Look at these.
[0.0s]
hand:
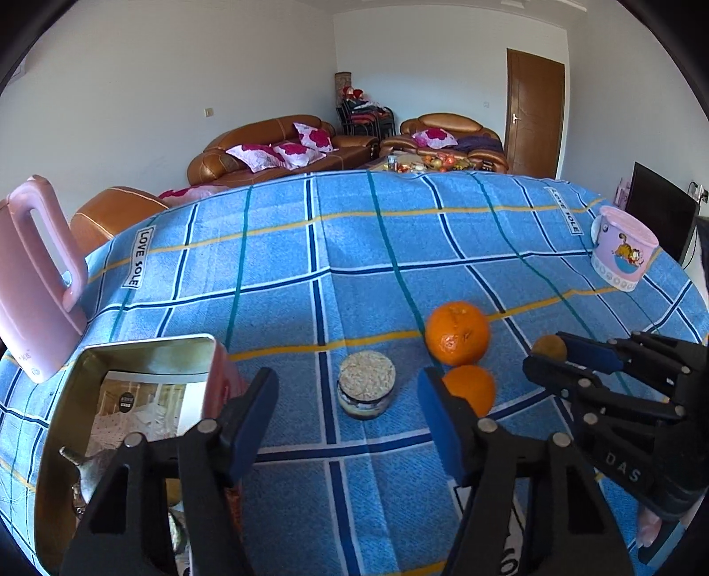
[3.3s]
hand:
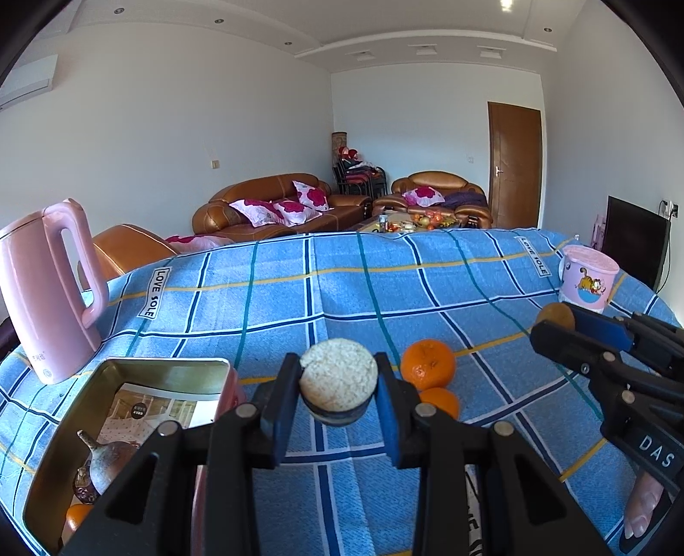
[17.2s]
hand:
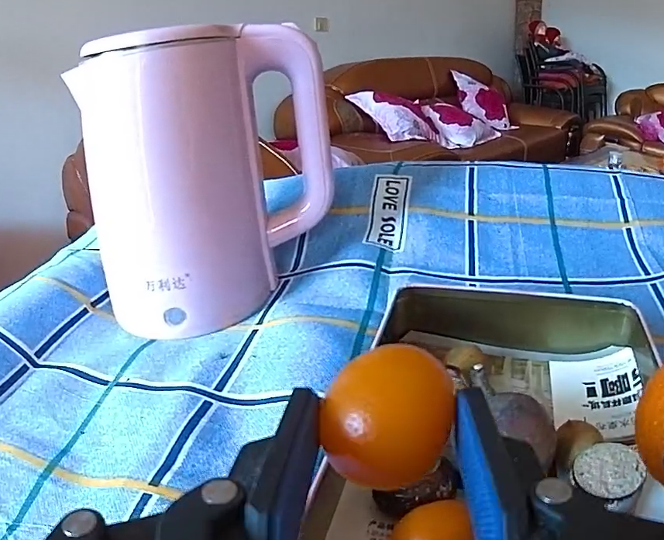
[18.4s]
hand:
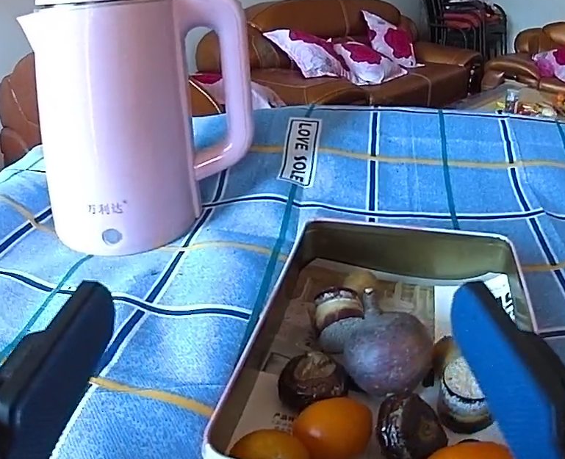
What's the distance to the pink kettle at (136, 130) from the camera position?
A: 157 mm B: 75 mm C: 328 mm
C

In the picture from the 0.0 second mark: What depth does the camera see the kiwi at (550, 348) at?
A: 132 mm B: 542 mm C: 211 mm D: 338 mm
A

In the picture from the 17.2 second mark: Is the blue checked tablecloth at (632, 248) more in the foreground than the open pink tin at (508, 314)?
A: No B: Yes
A

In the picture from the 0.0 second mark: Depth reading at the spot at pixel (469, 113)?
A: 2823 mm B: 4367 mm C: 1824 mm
A

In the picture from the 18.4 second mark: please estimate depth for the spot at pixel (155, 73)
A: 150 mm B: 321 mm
B

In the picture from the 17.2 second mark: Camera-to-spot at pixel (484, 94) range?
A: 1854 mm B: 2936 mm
B

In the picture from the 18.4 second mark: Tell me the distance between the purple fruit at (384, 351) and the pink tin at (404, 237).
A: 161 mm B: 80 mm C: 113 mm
C

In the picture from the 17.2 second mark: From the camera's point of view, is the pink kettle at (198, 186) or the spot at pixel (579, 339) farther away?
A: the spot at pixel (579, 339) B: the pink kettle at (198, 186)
B

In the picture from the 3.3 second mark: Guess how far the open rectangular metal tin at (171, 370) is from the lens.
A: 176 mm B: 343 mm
A

